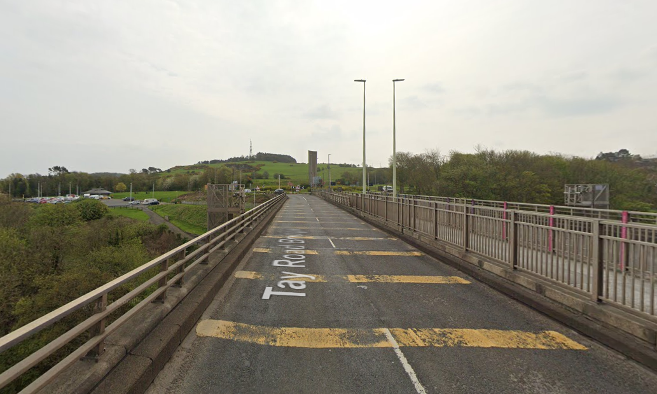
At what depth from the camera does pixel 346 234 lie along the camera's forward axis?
14.7 m

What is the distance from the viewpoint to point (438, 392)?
3229 millimetres

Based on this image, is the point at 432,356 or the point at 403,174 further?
the point at 403,174

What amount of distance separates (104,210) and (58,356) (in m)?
79.8

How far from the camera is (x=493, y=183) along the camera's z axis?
4088cm

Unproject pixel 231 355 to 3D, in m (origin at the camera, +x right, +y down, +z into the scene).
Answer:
(-1.20, 1.97, 3.94)

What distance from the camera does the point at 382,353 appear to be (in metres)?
3.98

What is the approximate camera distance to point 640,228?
13.7 feet

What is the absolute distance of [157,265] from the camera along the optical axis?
4.50 metres

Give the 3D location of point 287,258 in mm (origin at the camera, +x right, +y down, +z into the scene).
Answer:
(-1225, 1828, 9391)

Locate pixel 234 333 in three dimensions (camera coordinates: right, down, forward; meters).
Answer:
(-1.35, 1.95, 4.53)

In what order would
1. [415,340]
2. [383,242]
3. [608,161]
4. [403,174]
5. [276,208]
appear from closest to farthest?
[415,340] → [383,242] → [276,208] → [608,161] → [403,174]

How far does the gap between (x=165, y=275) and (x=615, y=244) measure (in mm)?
6506

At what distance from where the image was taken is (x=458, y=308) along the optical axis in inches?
217

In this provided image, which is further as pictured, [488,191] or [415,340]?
[488,191]

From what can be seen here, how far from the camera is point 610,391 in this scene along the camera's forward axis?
3.27 meters

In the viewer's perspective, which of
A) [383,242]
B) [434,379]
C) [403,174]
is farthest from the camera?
[403,174]

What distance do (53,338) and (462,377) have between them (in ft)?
39.1

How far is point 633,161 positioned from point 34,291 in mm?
62770

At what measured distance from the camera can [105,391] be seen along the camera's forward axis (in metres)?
2.80

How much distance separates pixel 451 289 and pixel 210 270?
5100mm

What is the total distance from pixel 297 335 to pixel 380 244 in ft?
26.5

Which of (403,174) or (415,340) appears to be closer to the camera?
(415,340)
